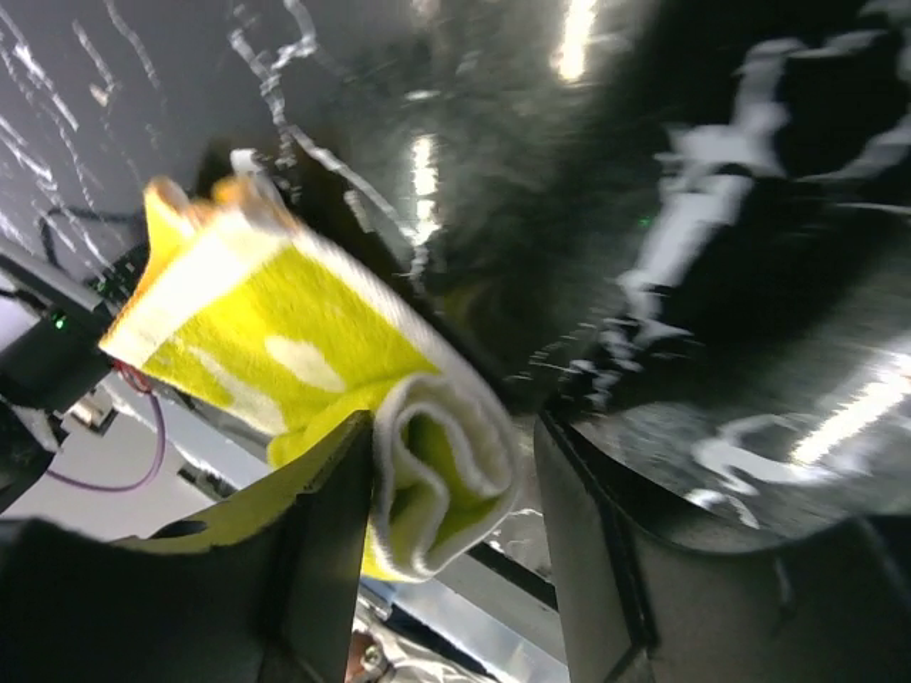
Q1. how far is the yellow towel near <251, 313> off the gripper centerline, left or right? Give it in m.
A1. left: 0.06 m

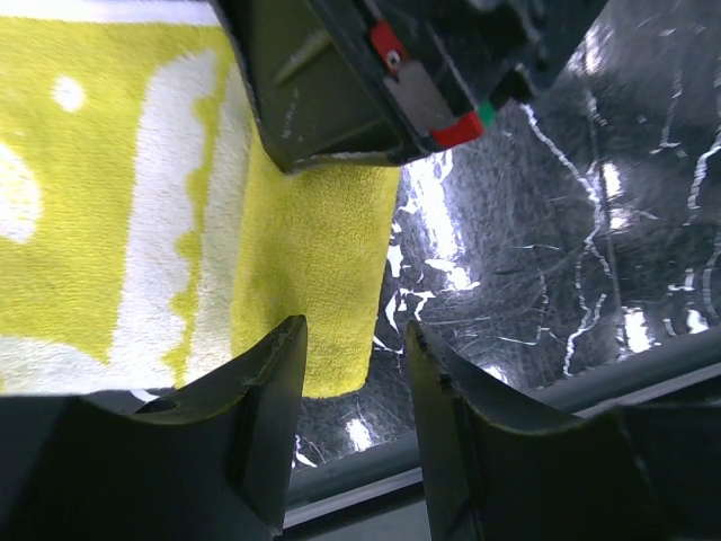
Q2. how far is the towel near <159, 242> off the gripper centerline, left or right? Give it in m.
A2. left: 0.07 m

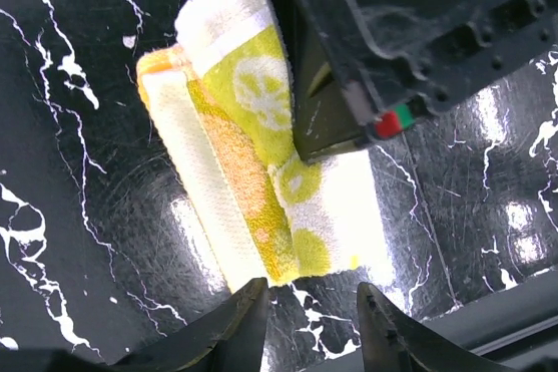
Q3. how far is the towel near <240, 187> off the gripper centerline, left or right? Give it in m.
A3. left: 0.03 m

